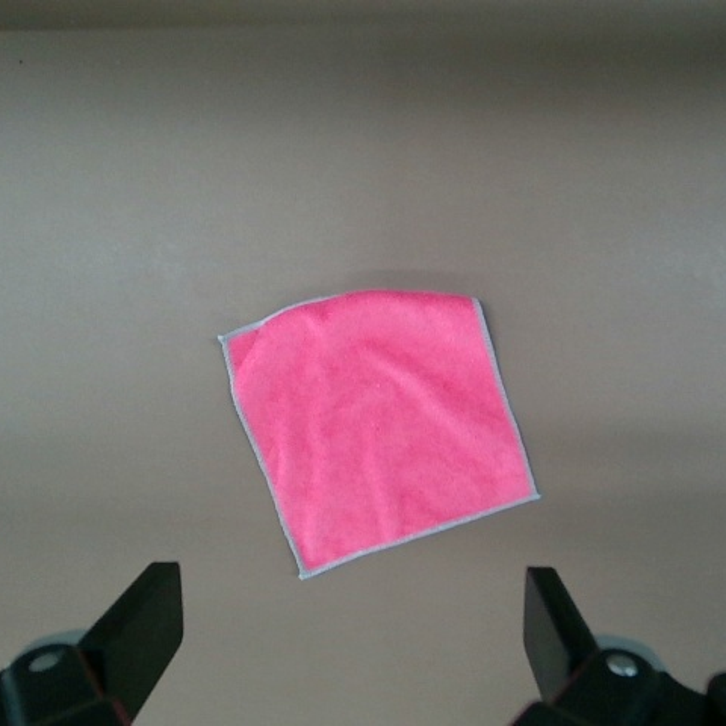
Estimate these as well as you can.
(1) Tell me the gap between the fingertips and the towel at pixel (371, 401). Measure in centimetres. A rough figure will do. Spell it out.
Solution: thirty-seven centimetres
